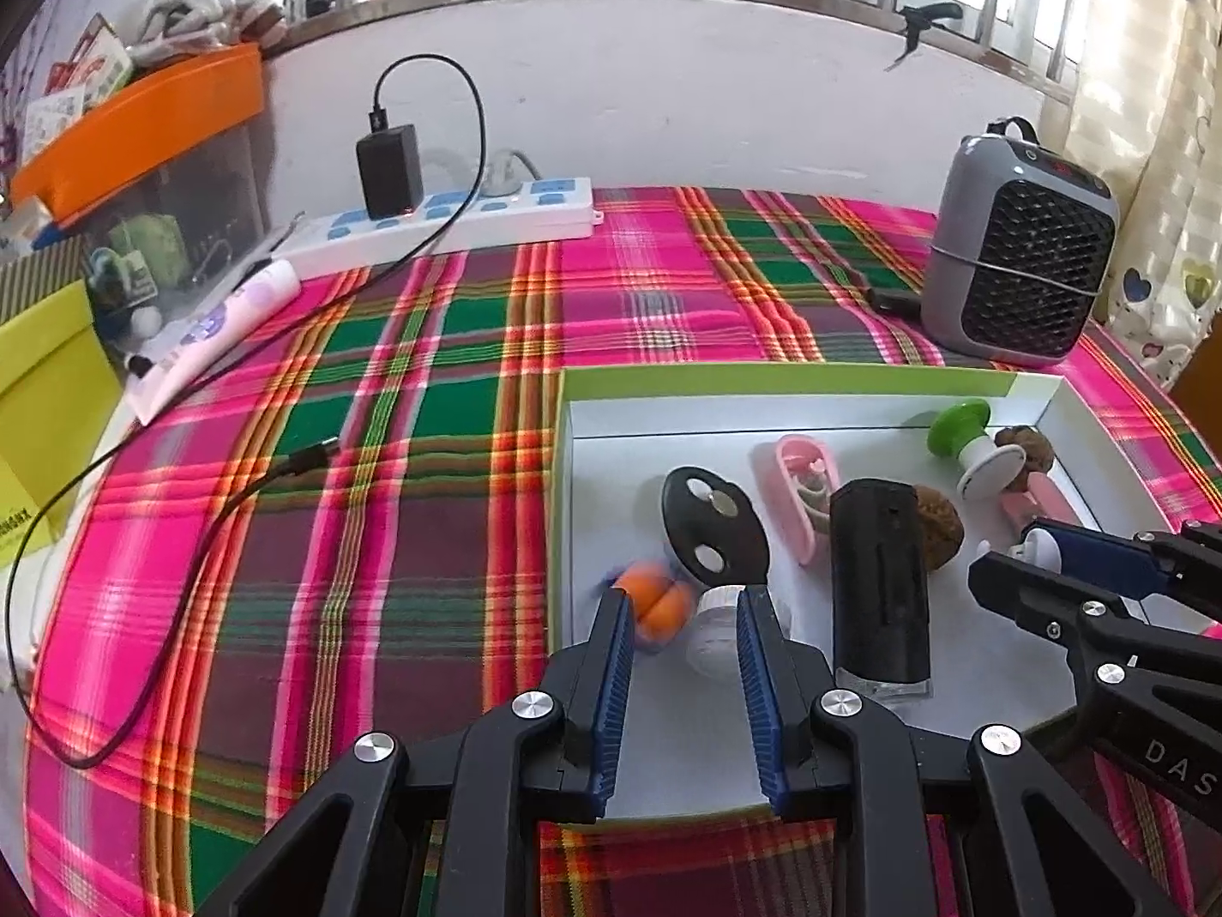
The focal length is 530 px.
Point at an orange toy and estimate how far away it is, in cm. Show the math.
Location: (662, 603)
Edges: (642, 562), (673, 638)
Size in the image = √((673 − 642)² + (638 − 562)²) = 82 px
Physical size ≈ 2.3 cm
Depth = focal length × physical size ÷ size in the image = 530 × 2.3 ÷ 82 = 14.9 cm
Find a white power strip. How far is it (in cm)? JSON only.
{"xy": [547, 208], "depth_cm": 32.1}
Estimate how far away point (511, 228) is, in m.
0.32
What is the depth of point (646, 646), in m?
0.15
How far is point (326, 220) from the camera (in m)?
0.32
